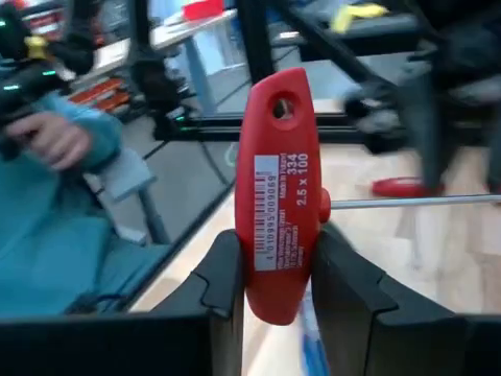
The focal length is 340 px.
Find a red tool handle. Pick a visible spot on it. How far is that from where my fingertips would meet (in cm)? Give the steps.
Where the fingertips would meet: pixel (284, 247), depth ~ 10.9 cm
Red tool handle: pixel (283, 203), depth ~ 9.1 cm
Ahead = object depth - fingertip depth = 9.1 - 10.9 = -1.8 cm
Right of the fingertips ~ -0.2 cm
Down from the fingertips ~ -1.5 cm
Total distance = sqrt(ahead**2 + right**2 + down**2) = sqrt((-1.8)**2 + (-0.2)**2 + (-1.5)**2) = 2.4 cm
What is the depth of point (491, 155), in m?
0.142
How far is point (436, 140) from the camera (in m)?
0.173
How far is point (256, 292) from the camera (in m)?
0.096
